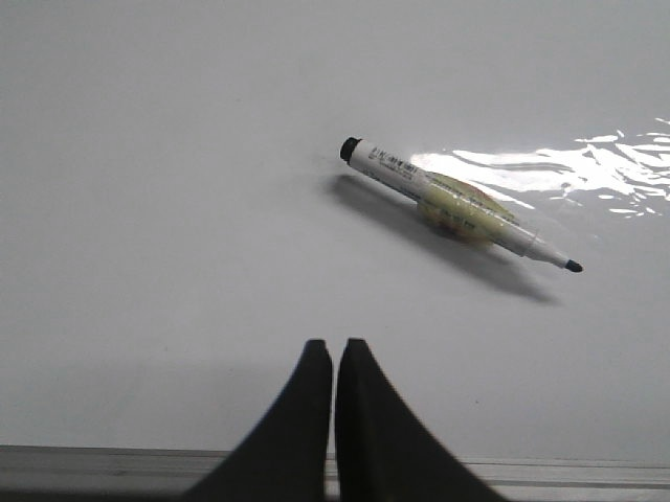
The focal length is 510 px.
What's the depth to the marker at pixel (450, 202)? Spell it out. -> Ten inches.
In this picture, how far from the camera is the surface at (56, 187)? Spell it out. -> Eleven inches.
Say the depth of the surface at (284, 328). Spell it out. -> Ten inches.
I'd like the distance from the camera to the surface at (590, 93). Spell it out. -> Twelve inches.
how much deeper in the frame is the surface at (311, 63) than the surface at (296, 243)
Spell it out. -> Two inches.
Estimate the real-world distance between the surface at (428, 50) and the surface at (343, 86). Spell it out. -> Two inches.
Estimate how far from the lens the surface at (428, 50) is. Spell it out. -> Thirteen inches.
